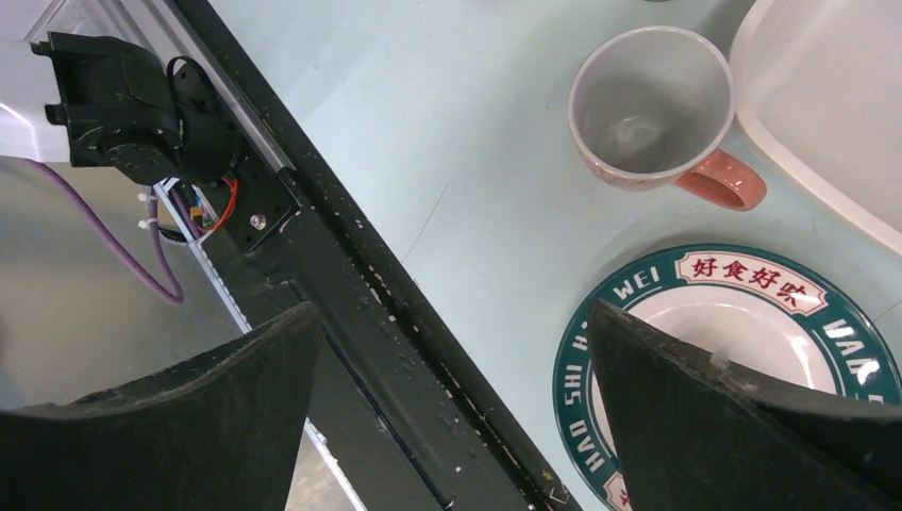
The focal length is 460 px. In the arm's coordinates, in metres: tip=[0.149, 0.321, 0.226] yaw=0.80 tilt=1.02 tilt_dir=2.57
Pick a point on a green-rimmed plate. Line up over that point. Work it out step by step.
Green-rimmed plate: pixel (734, 298)
Spot straight below the gripper: (541, 305)
Error right in the image ≈ 0.129 m
Error up in the image ≈ 0.004 m
Image right, in the arm's axes = (cos(yaw), sin(yaw)) = (cos(0.80), sin(0.80)) = (0.697, 0.717)
Image up, in the arm's axes = (-sin(yaw), cos(yaw)) = (-0.717, 0.697)
Move = error right × image right + error up × image up = 0.129 × (0.697, 0.717) + 0.004 × (-0.717, 0.697) = (0.087, 0.095) m
New position = tip + move = (0.149, 0.321) + (0.087, 0.095) = (0.236, 0.416) m
Length of the move = √(0.087² + 0.095²) = 0.129 m
Lined up before the move (within 0.02 m)? 0.129 ≥ 0.02, so no
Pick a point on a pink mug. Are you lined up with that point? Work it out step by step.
Pink mug: pixel (652, 93)
Spot straight below the gripper: (541, 305)
Error right in the image ≈ 0.080 m
Error up in the image ≈ 0.133 m
Image right, in the arm's axes = (cos(yaw), sin(yaw)) = (cos(0.80), sin(0.80)) = (0.697, 0.717)
Image up, in the arm's axes = (-sin(yaw), cos(yaw)) = (-0.717, 0.697)
Move = error right × image right + error up × image up = 0.080 × (0.697, 0.717) + 0.133 × (-0.717, 0.697) = (-0.040, 0.150) m
New position = tip + move = (0.149, 0.321) + (-0.040, 0.150) = (0.109, 0.471) m
Length of the move = √((-0.040)² + 0.150²) = 0.155 m
Lined up (within 0.02 m)? 0.155 ≥ 0.02, so no
